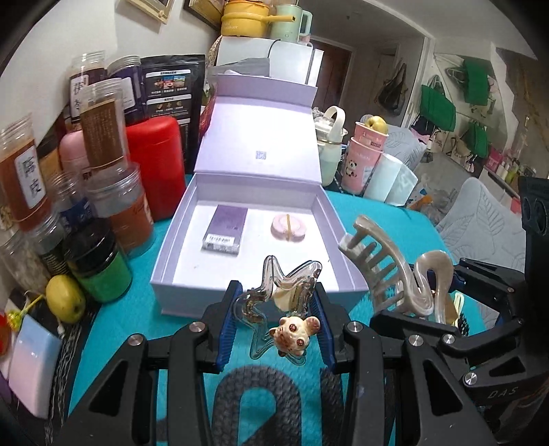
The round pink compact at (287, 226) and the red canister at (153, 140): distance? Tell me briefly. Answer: About 0.23 m apart.
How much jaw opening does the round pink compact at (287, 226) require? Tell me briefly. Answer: Around 0.05 m across.
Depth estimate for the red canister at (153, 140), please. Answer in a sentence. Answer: The red canister at (153, 140) sits about 0.23 m away.
